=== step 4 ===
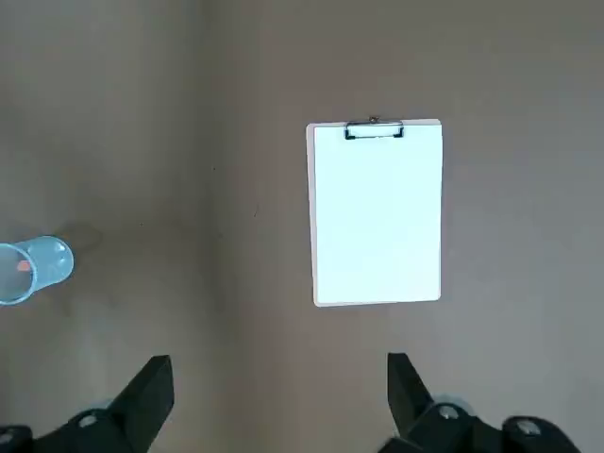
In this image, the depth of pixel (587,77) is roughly 596mm.
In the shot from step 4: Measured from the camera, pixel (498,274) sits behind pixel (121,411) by 528mm.
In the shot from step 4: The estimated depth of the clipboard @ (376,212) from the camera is 616mm.
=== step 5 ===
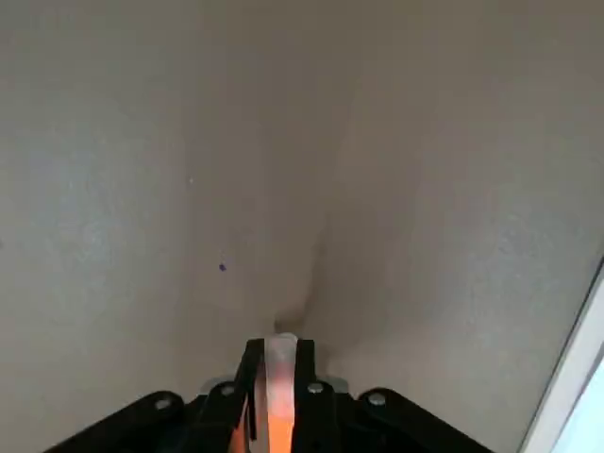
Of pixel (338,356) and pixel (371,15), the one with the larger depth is pixel (338,356).
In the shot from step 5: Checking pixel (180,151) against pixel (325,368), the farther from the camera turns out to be pixel (325,368).
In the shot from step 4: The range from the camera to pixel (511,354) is 653mm.
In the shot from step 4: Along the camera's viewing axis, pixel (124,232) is 611mm out.
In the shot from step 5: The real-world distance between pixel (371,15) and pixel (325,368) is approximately 143mm.
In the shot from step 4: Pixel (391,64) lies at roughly 587mm from the camera.
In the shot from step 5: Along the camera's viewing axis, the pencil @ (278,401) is 158mm out.
